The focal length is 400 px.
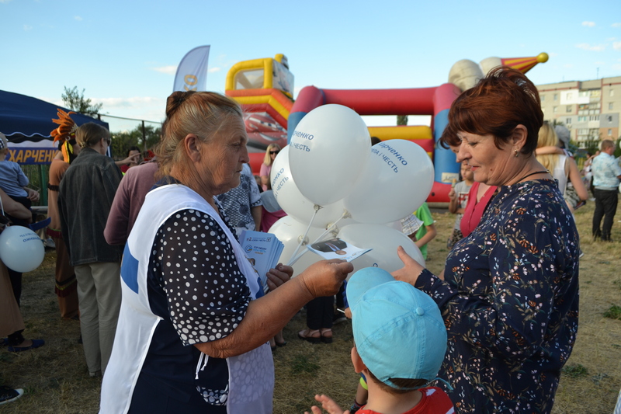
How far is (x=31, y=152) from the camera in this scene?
8.12 m

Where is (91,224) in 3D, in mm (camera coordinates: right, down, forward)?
(-1684, 131, 3039)

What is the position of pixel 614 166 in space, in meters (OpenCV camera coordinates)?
(5.74, -0.76, 7.48)

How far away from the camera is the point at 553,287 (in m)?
1.17

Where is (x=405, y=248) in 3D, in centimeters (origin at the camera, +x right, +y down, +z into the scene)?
(54, 24, 224)

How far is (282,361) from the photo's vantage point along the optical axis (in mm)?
3574

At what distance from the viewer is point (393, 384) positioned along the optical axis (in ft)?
3.47

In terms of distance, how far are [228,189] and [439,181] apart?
368 inches

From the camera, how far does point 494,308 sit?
122 cm

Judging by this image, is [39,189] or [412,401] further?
[39,189]

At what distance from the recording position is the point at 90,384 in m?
3.18

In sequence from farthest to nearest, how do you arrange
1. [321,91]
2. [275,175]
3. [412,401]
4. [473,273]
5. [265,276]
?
[321,91], [275,175], [265,276], [473,273], [412,401]

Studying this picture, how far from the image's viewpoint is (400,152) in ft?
7.70

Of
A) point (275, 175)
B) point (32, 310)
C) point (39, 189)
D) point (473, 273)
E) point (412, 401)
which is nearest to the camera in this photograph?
point (412, 401)

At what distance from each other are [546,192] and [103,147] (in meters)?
3.26

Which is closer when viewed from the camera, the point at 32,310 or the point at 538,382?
the point at 538,382

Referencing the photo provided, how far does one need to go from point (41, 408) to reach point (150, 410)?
235 cm

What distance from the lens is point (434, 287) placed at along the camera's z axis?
136 centimetres

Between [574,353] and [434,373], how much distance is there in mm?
3468

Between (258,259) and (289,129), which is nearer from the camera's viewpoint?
(258,259)

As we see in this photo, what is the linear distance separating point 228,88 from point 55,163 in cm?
948

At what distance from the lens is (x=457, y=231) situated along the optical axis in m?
3.89

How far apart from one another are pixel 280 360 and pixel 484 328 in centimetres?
271
